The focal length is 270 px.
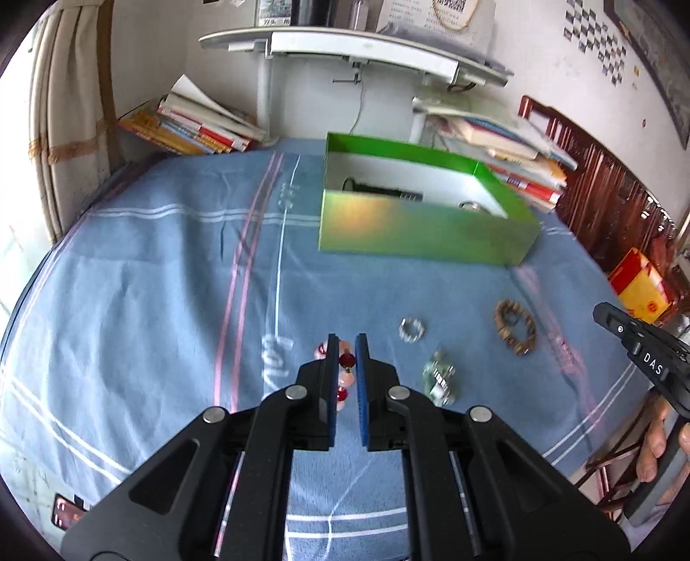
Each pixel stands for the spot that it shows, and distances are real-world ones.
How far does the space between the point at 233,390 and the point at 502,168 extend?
535mm

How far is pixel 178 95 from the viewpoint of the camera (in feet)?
1.05

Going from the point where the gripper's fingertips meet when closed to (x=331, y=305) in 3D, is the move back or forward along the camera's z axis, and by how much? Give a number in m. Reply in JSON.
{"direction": "forward", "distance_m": 0.108}

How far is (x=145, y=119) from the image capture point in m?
0.35

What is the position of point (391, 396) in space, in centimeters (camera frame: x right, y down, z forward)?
(1.4, 3.6, 7.2)

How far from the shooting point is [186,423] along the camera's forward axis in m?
0.14

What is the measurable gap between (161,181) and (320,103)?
39.2 cm

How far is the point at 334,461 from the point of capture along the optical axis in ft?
0.47

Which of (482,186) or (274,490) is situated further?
(482,186)

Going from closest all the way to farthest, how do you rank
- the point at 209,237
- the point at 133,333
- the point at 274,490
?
the point at 274,490 < the point at 133,333 < the point at 209,237

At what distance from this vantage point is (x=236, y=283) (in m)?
0.24

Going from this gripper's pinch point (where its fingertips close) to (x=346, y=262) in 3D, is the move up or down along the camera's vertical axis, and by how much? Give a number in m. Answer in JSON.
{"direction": "up", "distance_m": 0.047}

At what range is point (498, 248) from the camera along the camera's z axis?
288 millimetres

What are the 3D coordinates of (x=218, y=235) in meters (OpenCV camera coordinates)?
(-0.148, -0.045, 0.285)

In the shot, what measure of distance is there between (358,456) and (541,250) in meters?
0.40

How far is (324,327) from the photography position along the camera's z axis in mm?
221

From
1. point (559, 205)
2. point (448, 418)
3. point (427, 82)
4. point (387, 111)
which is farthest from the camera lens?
point (559, 205)

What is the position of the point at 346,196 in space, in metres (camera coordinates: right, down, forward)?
(0.001, -0.071, 0.236)

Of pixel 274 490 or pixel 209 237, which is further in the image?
pixel 209 237

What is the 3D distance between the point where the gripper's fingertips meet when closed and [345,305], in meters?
0.11

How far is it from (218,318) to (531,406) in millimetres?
296

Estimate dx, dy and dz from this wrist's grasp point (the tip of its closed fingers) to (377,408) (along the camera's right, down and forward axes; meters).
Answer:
(0.010, 0.005, -0.059)

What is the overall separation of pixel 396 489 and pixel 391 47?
1.453ft

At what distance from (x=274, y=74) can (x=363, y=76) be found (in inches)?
8.01

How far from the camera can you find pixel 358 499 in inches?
4.95

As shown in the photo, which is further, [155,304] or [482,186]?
[482,186]

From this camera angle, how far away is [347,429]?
162 millimetres
